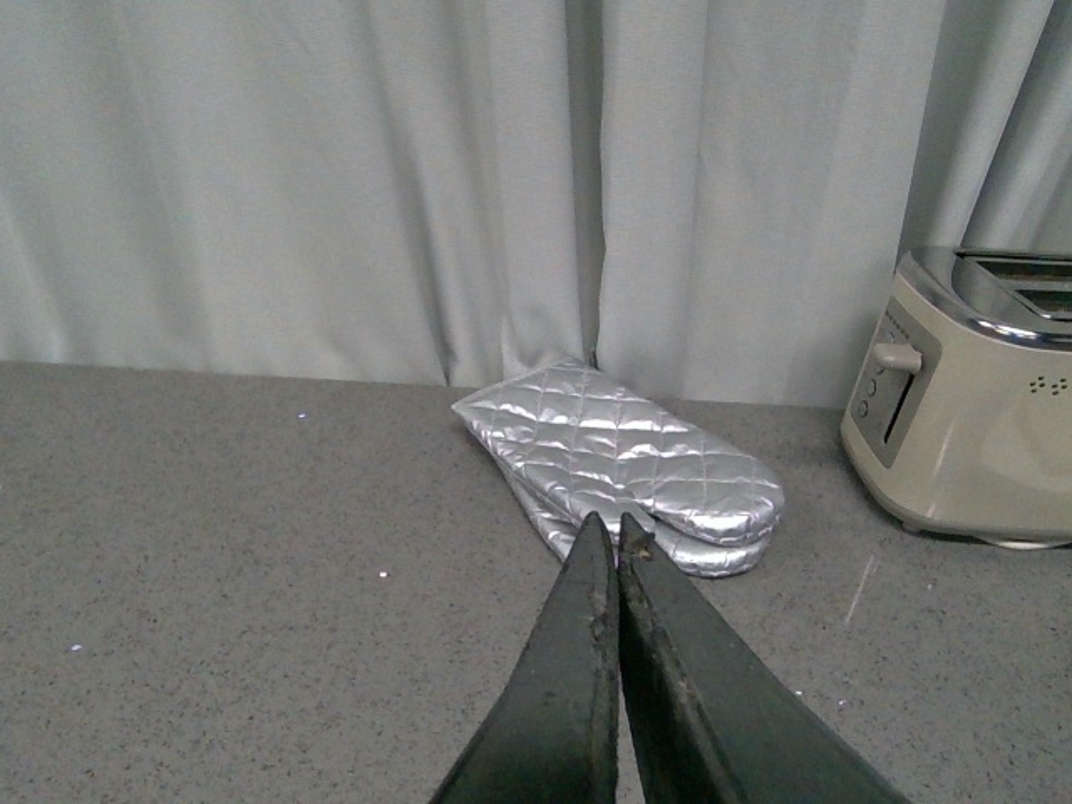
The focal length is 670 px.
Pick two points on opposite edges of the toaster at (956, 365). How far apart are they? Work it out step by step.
Physical size ≈ 21.5 cm
Opposite edges: (956, 250), (956, 533)
Size in the image = 533 - 250 = 283 px
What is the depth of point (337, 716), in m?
0.374
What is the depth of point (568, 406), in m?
0.592
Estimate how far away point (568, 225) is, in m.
0.581
